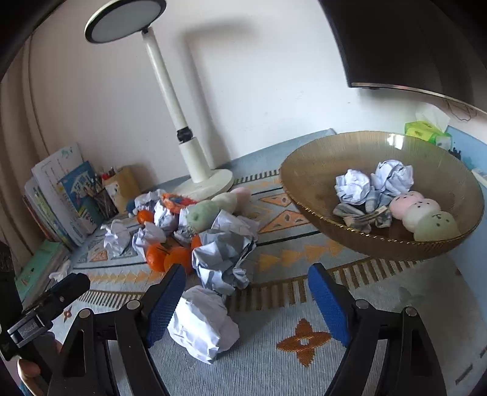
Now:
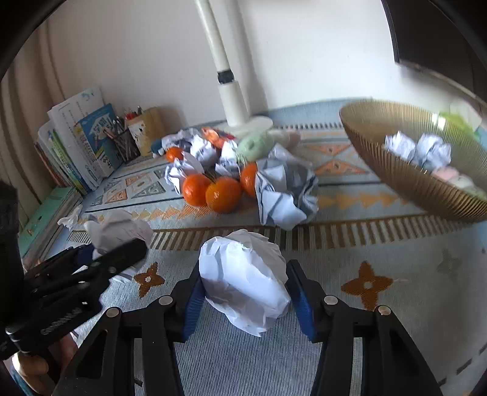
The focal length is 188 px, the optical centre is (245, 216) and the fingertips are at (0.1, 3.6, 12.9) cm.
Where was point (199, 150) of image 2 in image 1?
[160, 217]
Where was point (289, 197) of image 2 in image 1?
[218, 272]
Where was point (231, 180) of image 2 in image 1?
[182, 250]
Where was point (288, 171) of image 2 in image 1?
[220, 245]
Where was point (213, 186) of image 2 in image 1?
[168, 256]
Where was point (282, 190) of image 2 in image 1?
[217, 264]
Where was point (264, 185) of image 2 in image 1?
[198, 263]
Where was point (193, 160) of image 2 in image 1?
[154, 228]
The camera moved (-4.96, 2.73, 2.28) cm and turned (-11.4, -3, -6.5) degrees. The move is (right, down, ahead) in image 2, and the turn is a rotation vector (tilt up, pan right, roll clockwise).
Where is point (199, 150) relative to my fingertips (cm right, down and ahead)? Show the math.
Same point in image 1: (160, 217)
Lens distortion: too large to triangulate
Estimated depth ≈ 25.6 cm
Right of the camera ≈ -6.7 cm
Down from the camera ≈ -9.6 cm
Offset = (right, down, depth) - fingertips = (-6.7, -9.6, 25.6) - (0.1, 3.6, 12.9) = (-6.8, -13.2, 12.7) cm
Between the fingers? no
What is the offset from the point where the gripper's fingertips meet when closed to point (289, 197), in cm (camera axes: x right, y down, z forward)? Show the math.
Same point in image 1: (218, 272)
Lens distortion: small
Corrected for the turn = (218, 272) rotated by (11.4, 3, 6.5) degrees = (225, 230)
Shift in x = 225 - 289 = -64 px
Pixels from centre = 225 - 245 = -20 px
Depth = (focal length * move right - pixels from centre * move ahead) / shift = (188 * (-4.96) - (-20) * 2.28) / (-64) = (-932.48 - (-45.6)) / (-64) = -886.88 / (-64) = 13.9 cm
Right of the camera = (x - centre x) * depth / focal length = (289 - 245) * 13.9 / 188 = 3.3 cm
Down from the camera = (y - centre y) * depth / focal length = (197 - 216) * 13.9 / 188 = -1.4 cm
Offset = (right, down, depth) - fingertips = (3.3, -1.4, 13.9) - (0.1, 3.6, 12.9) = (3.2, -5.0, 1.0) cm
Between the fingers? no
